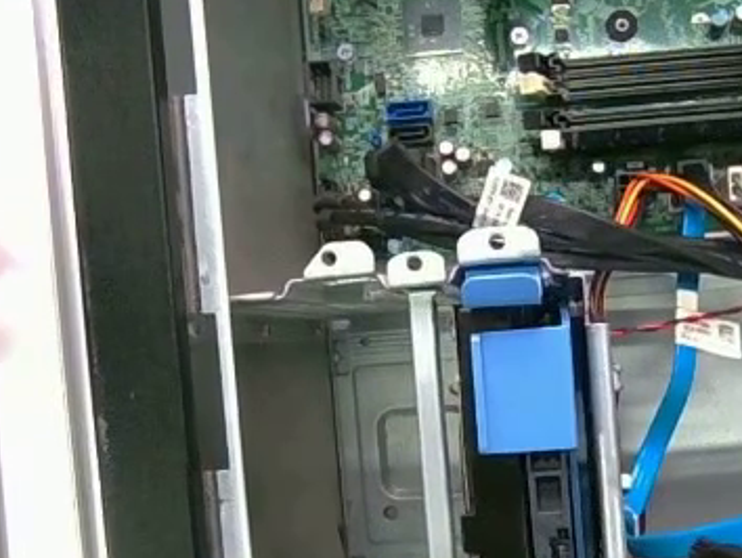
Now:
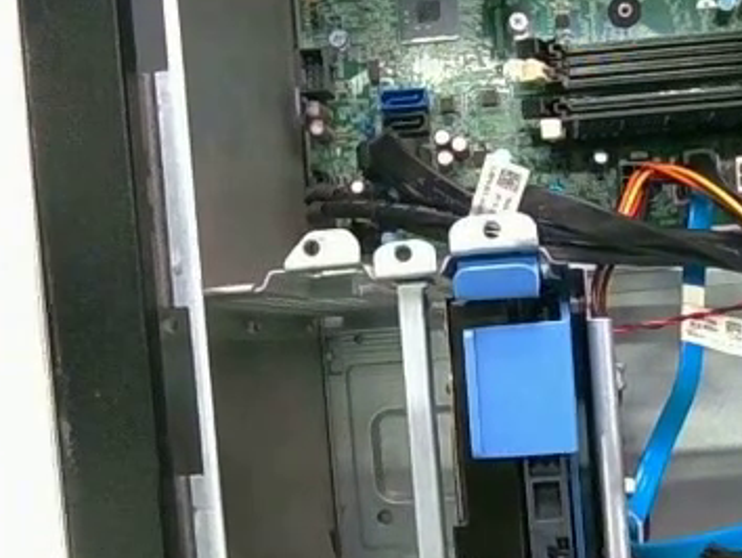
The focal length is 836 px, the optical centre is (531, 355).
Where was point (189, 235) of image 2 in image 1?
[216, 247]
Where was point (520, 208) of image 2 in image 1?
[522, 218]
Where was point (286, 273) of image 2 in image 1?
[304, 282]
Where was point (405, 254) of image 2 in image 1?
[416, 264]
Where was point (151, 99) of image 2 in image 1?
[181, 121]
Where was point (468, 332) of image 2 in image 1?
[475, 337]
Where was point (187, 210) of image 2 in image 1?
[214, 223]
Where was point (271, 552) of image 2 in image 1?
[284, 545]
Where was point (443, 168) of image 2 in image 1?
[447, 178]
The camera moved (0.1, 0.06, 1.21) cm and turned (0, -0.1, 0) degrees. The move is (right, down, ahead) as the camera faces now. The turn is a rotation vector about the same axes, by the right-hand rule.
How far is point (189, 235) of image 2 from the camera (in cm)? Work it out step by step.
In image 1: (216, 247)
Lens distortion: small
Corrected for the turn = (216, 247) rotated by (0, 0.1, 0) degrees = (218, 247)
Disparity in x = 218 - 189 = 29 px
Pixels from centre = 218 - 531 = -313 px
Depth = (focal length · move right - pixels from centre · move ahead) / disparity = (836 · 0.1 - (-313) · 1.21) / 29 = (83.6 - (-378.73)) / 29 = 462.33 / 29 = 15.9 cm
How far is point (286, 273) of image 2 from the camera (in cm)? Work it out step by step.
In image 1: (304, 282)
Lens distortion: small
Corrected for the turn = (304, 282) rotated by (0, 0.1, 0) degrees = (306, 282)
Disparity in x = 306 - 286 = 20 px
Pixels from centre = 306 - 531 = -225 px
Depth = (focal length · move right - pixels from centre · move ahead) / disparity = (836 · 0.1 - (-225) · 1.21) / 20 = (83.6 - (-272.25)) / 20 = 355.85 / 20 = 17.8 cm
